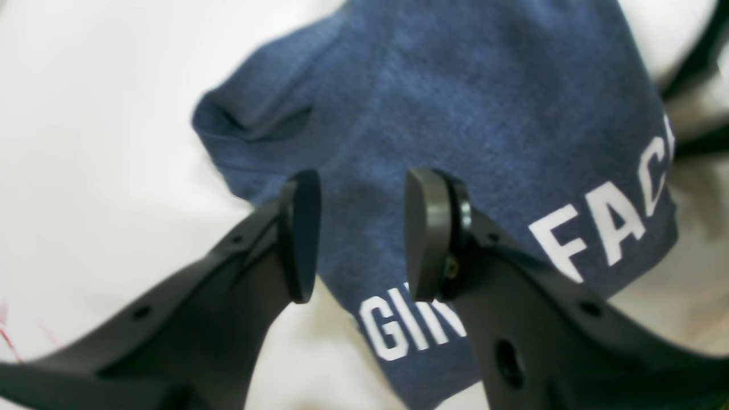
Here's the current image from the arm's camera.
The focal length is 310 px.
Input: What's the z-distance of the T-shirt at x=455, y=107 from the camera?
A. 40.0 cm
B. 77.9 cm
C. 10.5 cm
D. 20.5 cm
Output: D. 20.5 cm
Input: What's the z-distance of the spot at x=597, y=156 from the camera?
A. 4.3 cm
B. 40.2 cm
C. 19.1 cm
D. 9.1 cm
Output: C. 19.1 cm
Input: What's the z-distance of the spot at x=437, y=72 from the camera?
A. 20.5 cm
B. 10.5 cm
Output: A. 20.5 cm
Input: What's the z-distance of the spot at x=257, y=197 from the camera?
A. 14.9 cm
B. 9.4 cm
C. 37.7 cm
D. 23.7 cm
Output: D. 23.7 cm
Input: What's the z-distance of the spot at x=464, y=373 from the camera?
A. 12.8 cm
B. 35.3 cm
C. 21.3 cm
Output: C. 21.3 cm
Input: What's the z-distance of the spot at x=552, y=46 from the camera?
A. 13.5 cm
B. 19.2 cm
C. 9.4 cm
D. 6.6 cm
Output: B. 19.2 cm
